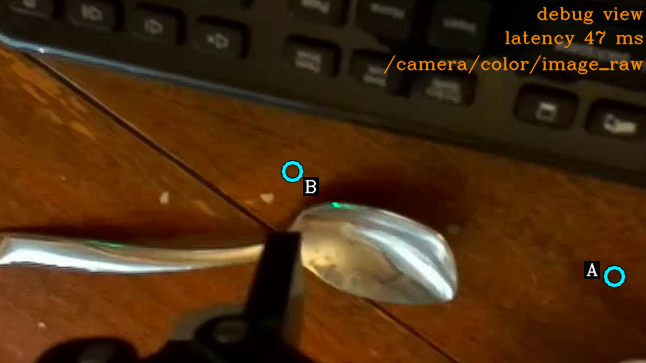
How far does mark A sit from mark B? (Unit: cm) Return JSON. {"estimate_cm": 11.2}
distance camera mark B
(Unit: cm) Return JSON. {"estimate_cm": 25.4}
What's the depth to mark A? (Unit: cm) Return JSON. {"estimate_cm": 24.2}
